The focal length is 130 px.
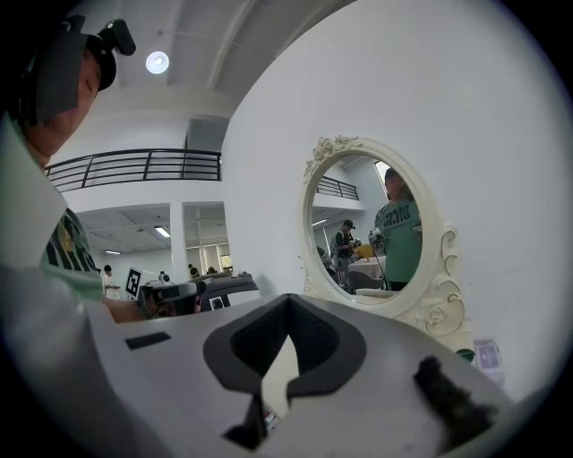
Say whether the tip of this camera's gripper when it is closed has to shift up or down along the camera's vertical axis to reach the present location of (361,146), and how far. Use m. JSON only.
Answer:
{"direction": "up", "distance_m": 0.335}

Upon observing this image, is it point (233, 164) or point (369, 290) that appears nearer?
point (369, 290)

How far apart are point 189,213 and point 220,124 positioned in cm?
290.0

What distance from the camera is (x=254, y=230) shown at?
1.23 meters

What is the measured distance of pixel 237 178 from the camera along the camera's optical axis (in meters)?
1.60

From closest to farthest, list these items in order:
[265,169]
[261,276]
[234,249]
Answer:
[265,169]
[261,276]
[234,249]

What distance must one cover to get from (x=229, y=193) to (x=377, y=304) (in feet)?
7.28

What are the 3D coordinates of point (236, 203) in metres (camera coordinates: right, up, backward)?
(-0.679, 0.347, -1.682)

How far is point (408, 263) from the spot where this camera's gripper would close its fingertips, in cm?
43.4

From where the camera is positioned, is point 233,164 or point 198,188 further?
point 198,188

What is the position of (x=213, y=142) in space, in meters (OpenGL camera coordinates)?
(-2.317, 2.697, -3.421)

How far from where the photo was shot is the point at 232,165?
1832mm

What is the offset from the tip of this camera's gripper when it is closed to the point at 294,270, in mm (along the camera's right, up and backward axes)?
(39, -188, -672)

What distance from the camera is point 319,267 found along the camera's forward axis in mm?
618

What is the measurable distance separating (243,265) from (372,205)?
167.2 cm

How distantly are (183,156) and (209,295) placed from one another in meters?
3.28

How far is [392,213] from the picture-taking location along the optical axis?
14.37 inches

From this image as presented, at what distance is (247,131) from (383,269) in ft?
5.61

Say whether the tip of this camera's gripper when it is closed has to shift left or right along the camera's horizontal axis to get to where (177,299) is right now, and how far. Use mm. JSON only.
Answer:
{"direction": "left", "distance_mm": 210}

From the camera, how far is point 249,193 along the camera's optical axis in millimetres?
1276

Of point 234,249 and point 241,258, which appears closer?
point 241,258

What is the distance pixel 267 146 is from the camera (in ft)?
3.04

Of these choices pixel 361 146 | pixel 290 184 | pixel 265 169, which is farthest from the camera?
pixel 265 169

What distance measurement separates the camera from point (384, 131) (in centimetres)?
32.2

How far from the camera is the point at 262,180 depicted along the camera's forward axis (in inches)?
40.05

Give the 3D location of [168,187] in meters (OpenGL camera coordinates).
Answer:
(-2.224, 0.791, -1.956)

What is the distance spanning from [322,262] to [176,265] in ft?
7.83
